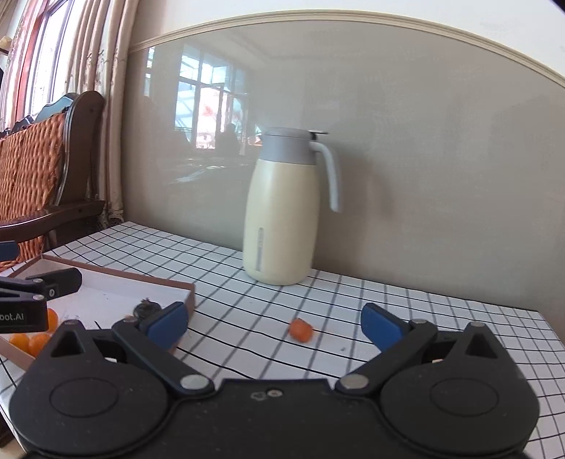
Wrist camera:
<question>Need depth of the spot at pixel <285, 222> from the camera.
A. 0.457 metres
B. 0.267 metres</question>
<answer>A.</answer>
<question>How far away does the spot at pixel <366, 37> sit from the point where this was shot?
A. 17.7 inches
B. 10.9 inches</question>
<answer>A.</answer>
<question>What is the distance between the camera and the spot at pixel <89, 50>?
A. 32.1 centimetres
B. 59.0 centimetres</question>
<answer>B.</answer>
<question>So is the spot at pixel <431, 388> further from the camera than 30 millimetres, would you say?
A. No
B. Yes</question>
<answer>B.</answer>
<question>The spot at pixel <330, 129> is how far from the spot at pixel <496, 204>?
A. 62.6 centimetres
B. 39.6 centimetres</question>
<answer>B.</answer>
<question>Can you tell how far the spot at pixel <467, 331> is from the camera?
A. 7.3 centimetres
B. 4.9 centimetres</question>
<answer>A.</answer>
